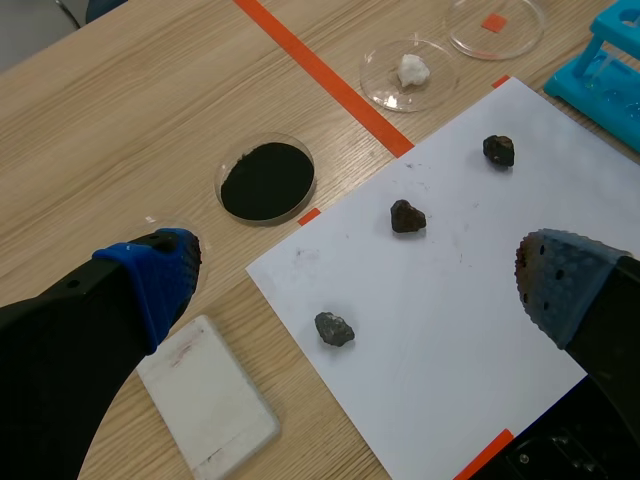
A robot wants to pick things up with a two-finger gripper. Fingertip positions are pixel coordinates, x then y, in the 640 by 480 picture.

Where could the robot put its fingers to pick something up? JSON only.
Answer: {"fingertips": [[316, 354], [351, 309]]}

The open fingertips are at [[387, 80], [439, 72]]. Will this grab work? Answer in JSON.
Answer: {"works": true}

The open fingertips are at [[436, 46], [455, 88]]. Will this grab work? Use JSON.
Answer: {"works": false, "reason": "misses"}

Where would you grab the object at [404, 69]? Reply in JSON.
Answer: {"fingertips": [[387, 73], [441, 75]]}

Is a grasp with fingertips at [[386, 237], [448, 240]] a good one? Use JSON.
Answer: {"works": false, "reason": "slips"}

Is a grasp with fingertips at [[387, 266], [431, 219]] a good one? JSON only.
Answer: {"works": false, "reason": "slips"}

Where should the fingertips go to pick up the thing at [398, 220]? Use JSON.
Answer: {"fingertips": [[376, 216], [438, 225]]}

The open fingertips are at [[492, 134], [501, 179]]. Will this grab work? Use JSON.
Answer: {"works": true}

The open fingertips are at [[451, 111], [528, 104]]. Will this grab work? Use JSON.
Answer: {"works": false, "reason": "misses"}

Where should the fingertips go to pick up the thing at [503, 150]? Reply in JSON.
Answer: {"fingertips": [[468, 146], [525, 166]]}

